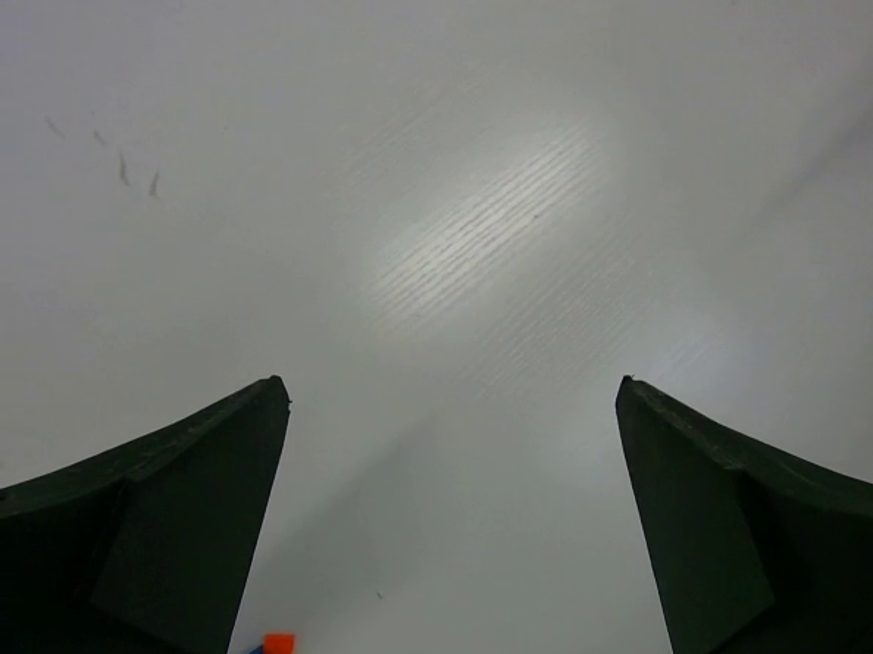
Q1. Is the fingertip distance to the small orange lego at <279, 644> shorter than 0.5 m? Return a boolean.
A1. true

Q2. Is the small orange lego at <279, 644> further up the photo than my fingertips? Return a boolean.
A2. false

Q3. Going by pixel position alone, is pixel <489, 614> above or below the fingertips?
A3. below

